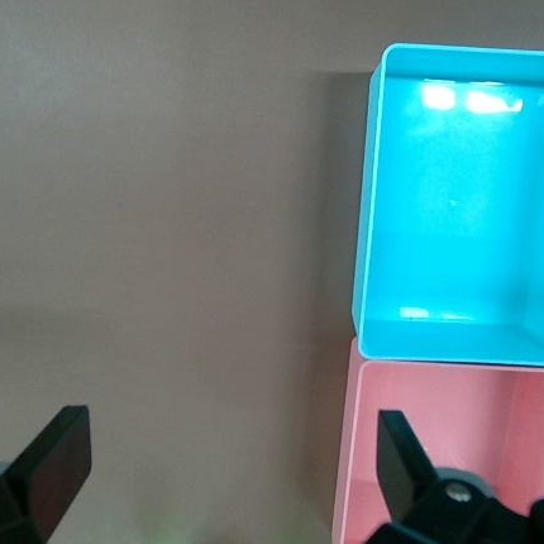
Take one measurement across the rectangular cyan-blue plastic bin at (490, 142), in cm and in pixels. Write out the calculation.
True size ≈ 32.0 cm
Edge pixels: (476, 361), (501, 50)
Size in pixels = √((501 - 476)² + (361 - 50)²) = 312 px
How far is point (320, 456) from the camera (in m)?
0.649
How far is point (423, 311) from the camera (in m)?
0.613
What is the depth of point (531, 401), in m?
0.593
